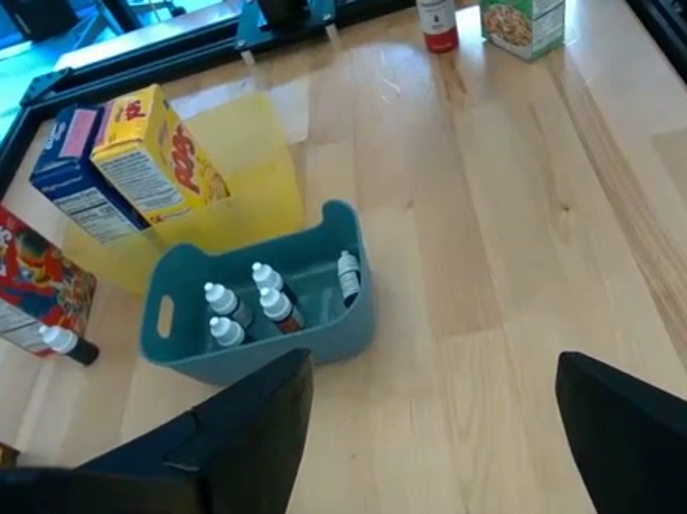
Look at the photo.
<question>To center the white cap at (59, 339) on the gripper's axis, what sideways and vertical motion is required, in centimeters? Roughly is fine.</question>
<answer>26 cm left and 11 cm down</answer>
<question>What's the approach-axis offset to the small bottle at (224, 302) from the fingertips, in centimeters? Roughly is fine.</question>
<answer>approx. 23 cm</answer>
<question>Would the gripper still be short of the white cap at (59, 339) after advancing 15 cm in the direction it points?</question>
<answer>yes</answer>
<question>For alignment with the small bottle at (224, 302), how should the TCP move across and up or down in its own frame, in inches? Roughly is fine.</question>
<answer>5 in left and 3 in down</answer>
